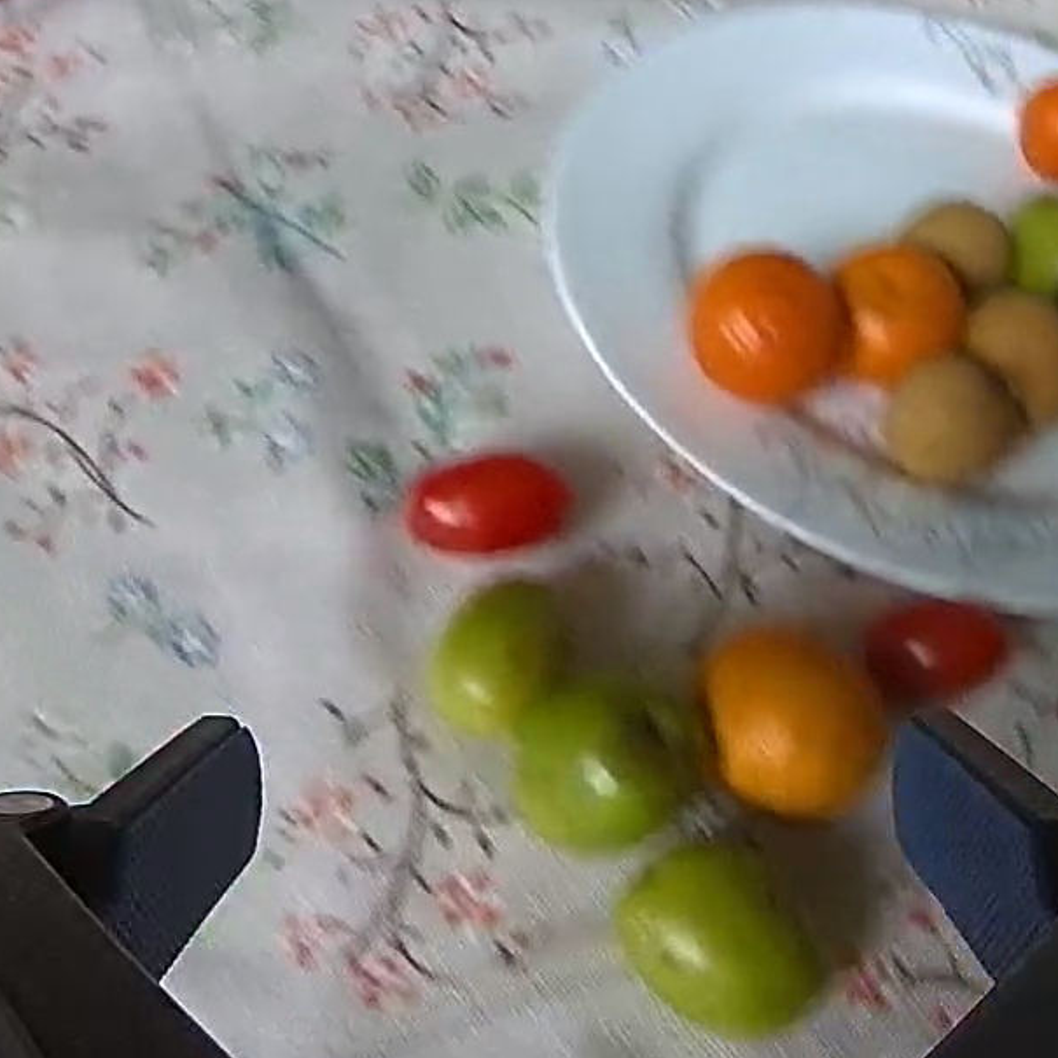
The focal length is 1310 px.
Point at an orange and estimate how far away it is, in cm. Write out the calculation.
Pixel: (798, 717)
Edges: (780, 629), (816, 819)
Size in the image = √((816 − 780)² + (819 − 629)²) = 193 px
Actual size ≈ 3.3 cm
Depth = focal length × actual size ÷ size in the image = 1310 × 3.3 ÷ 193 = 22.4 cm
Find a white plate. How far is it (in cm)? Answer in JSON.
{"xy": [798, 126], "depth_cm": 34.5}
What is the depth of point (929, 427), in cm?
25.7
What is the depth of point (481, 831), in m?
0.217
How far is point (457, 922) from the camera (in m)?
0.206
